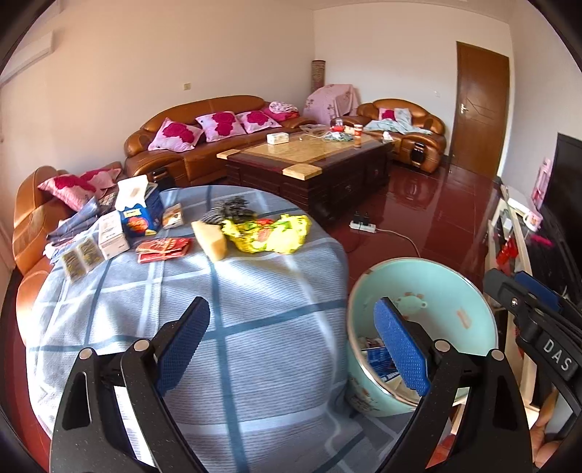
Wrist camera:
* **sensor-to-point (268, 183) distance:** 4ft
* **sensor-to-point (296, 47) distance:** 10ft
* **sensor-to-point (445, 145) distance:** 8ft
